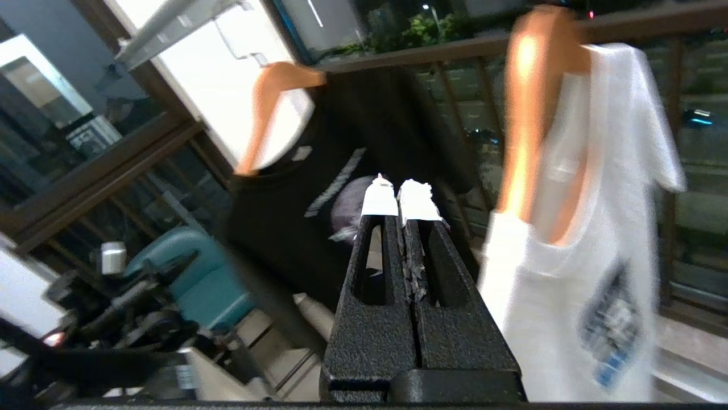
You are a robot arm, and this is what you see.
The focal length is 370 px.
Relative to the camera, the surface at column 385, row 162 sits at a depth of 0.668 metres.
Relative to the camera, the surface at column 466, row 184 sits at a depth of 0.720 metres.
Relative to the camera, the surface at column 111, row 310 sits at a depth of 0.602 metres.
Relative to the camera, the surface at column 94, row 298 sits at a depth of 0.592 metres.
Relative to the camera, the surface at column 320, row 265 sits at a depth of 0.658 metres.
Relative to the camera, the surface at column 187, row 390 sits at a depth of 0.380 metres.
